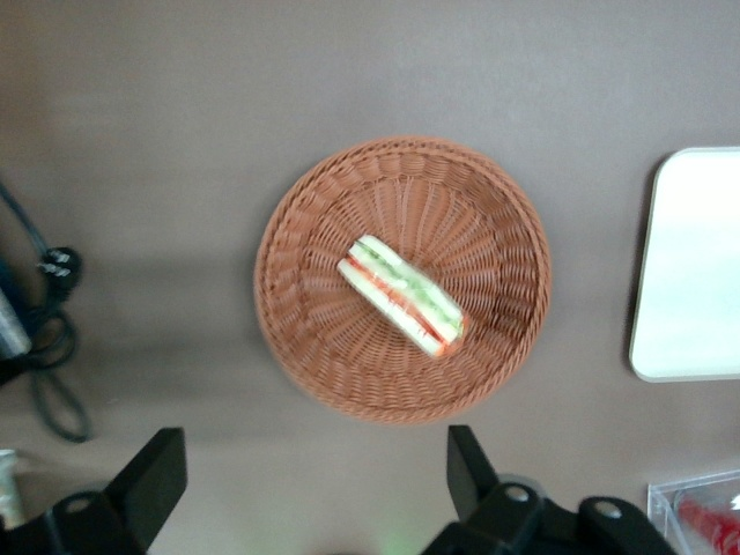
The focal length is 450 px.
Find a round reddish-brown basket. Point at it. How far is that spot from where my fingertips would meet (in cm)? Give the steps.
Where the fingertips would meet: pixel (339, 427), depth ≈ 16.3 cm
Round reddish-brown basket: pixel (437, 201), depth ≈ 46.4 cm
Ahead = object depth - fingertip depth = 46.4 - 16.3 = 30.1 cm
Right of the fingertips ≈ 7.9 cm
Down from the fingertips ≈ -13.7 cm
Total distance = sqrt(ahead^2 + right^2 + down^2) = sqrt(30.1^2 + 7.9^2 + (-13.7)^2) = 34.0 cm
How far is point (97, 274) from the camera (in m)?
0.47
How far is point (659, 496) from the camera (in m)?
0.59
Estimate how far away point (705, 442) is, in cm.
57.8
